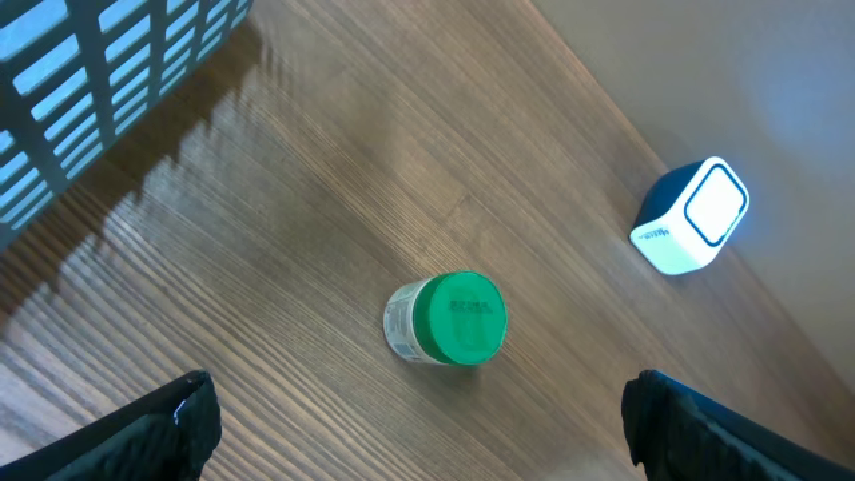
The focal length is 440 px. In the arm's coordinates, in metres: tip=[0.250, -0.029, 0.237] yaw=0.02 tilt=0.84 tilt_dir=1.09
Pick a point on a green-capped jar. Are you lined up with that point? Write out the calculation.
Green-capped jar: pixel (446, 313)
Where the gripper would land, going straight down: (258, 365)
Error right in the image ≈ 0.107 m
Error up in the image ≈ 0.037 m
Image right, in the arm's axes = (cos(yaw), sin(yaw)) = (cos(0.02), sin(0.02)) = (1.000, 0.020)
Image up, in the arm's axes = (-sin(yaw), cos(yaw)) = (-0.020, 1.000)
Move = error right × image right + error up × image up = 0.107 × (1.000, 0.020) + 0.037 × (-0.020, 1.000) = (0.106, 0.039) m
New position = tip + move = (0.250, -0.029) + (0.106, 0.039) = (0.356, 0.010) m
Distance to move = √(0.106² + 0.039²) = 0.113 m
Lined up (within 0.02 m)? 0.113 ≥ 0.02, so no
